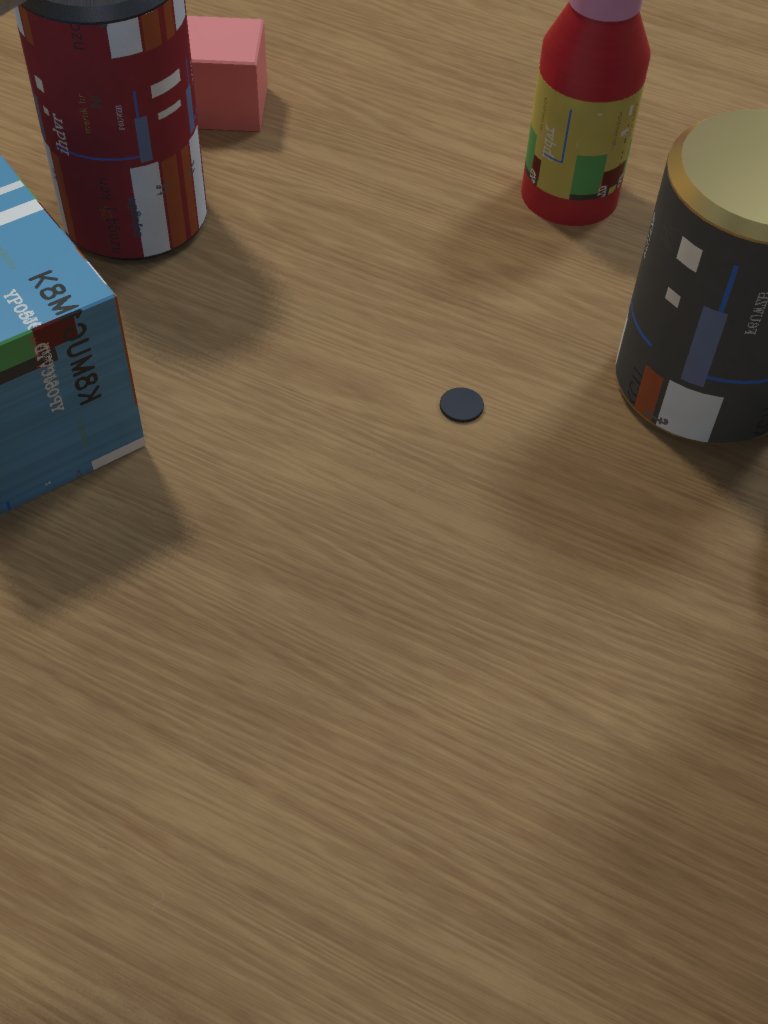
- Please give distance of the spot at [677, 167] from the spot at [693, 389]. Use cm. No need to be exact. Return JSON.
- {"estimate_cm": 9}
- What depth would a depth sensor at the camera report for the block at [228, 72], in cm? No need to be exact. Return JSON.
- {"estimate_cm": 58}
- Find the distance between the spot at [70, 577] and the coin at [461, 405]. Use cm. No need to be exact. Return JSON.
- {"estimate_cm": 17}
